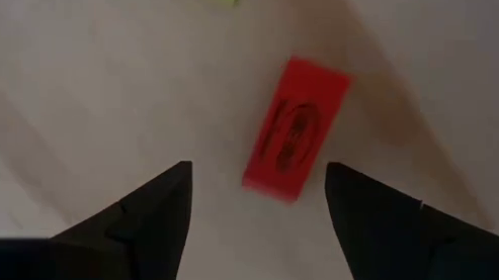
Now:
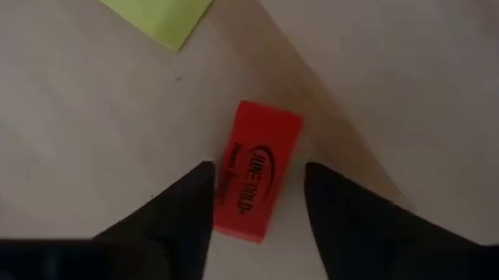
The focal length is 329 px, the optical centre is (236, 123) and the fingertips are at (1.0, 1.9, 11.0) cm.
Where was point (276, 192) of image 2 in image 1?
[317, 152]
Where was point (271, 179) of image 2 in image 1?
[313, 138]
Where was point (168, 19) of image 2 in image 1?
out of view
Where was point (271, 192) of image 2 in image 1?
[312, 152]
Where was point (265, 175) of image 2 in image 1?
[307, 134]
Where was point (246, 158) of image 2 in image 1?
[290, 115]
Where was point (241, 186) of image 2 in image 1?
[282, 143]
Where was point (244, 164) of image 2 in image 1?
[287, 121]
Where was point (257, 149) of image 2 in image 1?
[302, 107]
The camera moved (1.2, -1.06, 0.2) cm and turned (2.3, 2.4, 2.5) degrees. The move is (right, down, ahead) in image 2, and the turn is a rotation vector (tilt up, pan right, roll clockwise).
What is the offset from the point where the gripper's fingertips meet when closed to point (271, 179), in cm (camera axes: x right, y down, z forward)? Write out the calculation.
Match in image 1: (313, 138)
Lens distortion: small
With the camera's turn undone = (313, 138) rotated by (-2.3, -2.4, -2.5) degrees = (300, 148)
Shift in y = 148 - 179 = -31 px
Pixels from centre = 148 - 123 = 25 px
Depth = (focal length * move down - pixels from centre * move ahead) / shift = (329 * (-1.06) - 25 * 0.2) / (-31) = (-348.74 - 5) / (-31) = -353.74 / (-31) = 11.4 cm
Right of the camera = (x - centre x) * depth / focal length = (271 - 236) * 11.4 / 329 = 1.2 cm
Down from the camera = (y - centre y) * depth / focal length = (179 - 123) * 11.4 / 329 = 1.9 cm
Offset = (right, down, depth) - fingertips = (1.2, 1.9, 11.4) - (1.0, 1.9, 11.0) = (0.2, 0.0, 0.4) cm
Would the fingertips close on that exact spot? yes
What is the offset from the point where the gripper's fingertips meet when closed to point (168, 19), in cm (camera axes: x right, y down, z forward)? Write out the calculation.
Match in image 1: out of view, so can't triangulate
Depth: about 9.9 cm
Right of the camera = (x - centre x) * depth / focal length = (168 - 236) * 9.9 / 329 = -2.0 cm
Down from the camera = (y - centre y) * depth / focal length = (19 - 123) * 9.9 / 329 = -3.1 cm
Offset = (right, down, depth) - fingertips = (-2.0, -3.1, 9.9) - (1.0, 1.9, 11.0) = (-3.0, -5.0, -1.1) cm
Would the fingertips close on that exact spot? no
